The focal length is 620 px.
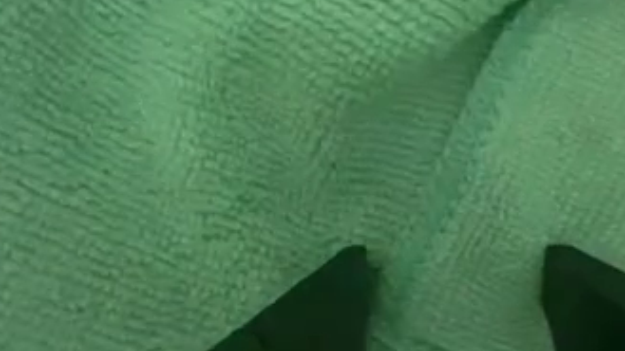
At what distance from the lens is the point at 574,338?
88 millimetres

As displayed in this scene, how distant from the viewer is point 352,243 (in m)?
0.106

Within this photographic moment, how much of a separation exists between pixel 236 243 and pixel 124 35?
3.9 centimetres

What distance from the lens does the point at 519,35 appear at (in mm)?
98

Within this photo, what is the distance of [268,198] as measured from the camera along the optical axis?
106 millimetres

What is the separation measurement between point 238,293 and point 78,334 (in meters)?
0.027

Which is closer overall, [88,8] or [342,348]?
[342,348]

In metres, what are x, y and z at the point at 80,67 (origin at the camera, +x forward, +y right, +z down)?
(0.104, -0.036, -0.017)

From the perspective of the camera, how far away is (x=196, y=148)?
0.105 metres

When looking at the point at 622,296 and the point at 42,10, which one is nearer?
the point at 622,296

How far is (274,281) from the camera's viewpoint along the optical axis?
107 millimetres

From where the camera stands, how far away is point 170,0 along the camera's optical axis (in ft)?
0.336

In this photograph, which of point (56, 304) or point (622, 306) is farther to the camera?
point (56, 304)

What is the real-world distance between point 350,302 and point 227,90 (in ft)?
0.133

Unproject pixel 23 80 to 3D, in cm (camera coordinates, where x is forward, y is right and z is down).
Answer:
(10.3, -4.5, -1.5)

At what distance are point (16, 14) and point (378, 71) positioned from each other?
5.7 centimetres

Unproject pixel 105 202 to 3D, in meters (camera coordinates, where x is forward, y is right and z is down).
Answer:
(0.106, -0.033, 0.004)

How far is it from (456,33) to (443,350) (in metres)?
0.053

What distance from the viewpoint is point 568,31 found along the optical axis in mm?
96

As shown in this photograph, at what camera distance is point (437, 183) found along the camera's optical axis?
0.102m
